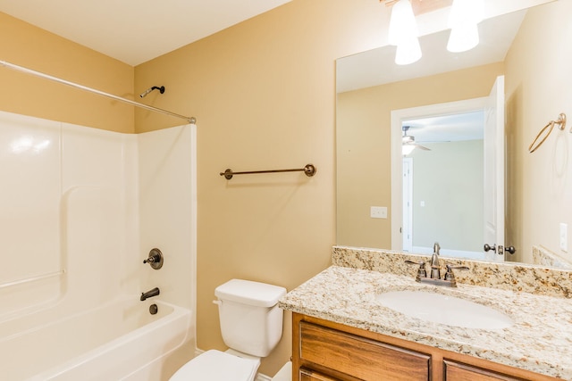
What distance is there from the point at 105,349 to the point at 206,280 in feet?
2.27

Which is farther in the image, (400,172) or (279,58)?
(279,58)

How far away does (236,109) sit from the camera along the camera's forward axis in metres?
1.88

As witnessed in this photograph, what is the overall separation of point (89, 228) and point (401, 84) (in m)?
2.38

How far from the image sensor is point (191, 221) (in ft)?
6.72

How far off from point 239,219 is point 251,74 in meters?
0.96

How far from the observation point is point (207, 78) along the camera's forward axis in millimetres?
2021

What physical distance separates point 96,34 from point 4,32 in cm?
51

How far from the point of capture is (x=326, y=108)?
5.10 ft

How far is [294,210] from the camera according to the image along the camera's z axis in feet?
5.44

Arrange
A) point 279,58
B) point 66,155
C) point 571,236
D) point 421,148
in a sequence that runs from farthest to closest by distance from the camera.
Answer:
point 66,155 → point 279,58 → point 421,148 → point 571,236

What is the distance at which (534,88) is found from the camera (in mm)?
1124

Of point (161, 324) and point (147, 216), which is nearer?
point (161, 324)

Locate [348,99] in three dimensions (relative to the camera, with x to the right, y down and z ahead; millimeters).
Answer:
(339, -498, 1518)

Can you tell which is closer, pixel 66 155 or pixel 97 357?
pixel 97 357

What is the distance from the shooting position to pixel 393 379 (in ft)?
2.78

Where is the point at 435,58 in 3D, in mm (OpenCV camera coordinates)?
(711, -628, 1319)

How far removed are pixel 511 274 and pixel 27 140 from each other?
2.81 m

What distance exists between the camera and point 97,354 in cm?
144

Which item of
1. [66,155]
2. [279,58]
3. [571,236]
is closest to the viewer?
[571,236]

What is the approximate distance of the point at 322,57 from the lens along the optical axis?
1.57m

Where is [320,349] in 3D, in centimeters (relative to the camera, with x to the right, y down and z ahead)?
(12, 55, 97)

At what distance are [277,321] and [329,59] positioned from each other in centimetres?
152
